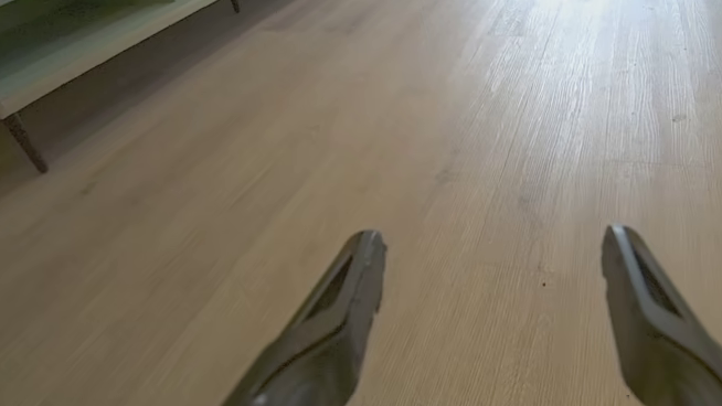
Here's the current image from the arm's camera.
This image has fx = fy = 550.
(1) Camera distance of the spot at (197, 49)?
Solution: Around 1.775 m.
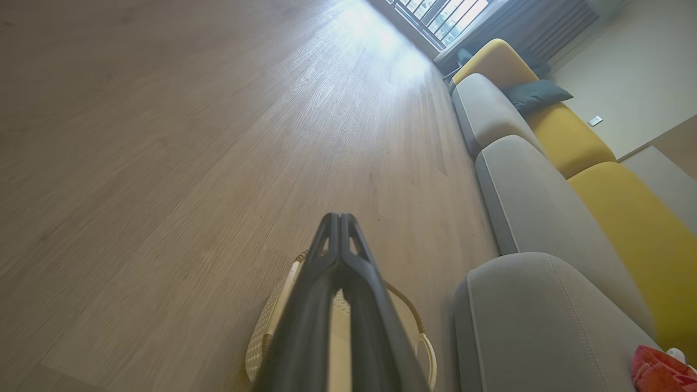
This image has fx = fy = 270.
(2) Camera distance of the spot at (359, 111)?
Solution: Around 1.268 m.
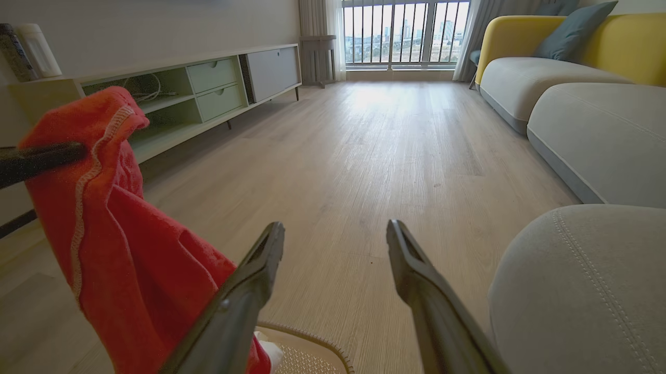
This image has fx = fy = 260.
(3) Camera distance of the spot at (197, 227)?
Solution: Around 0.955 m.
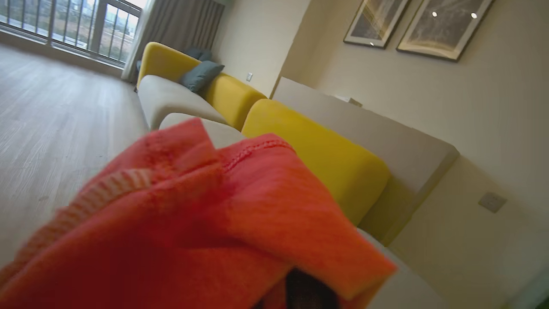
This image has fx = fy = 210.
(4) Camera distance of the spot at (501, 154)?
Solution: Around 1.008 m.
